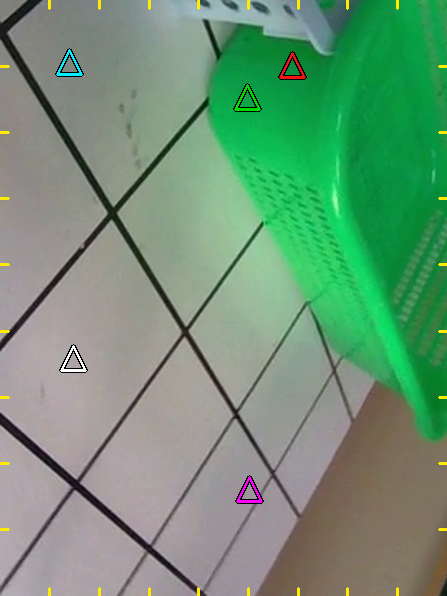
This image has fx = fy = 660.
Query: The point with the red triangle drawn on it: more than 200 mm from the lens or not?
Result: Yes
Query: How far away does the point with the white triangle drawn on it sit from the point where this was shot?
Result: 307 mm
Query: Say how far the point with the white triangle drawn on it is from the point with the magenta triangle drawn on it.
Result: 238 mm
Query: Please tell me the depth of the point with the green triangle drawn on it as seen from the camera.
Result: 300 mm
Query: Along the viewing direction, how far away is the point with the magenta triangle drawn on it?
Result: 499 mm
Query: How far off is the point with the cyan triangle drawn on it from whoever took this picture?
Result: 251 mm
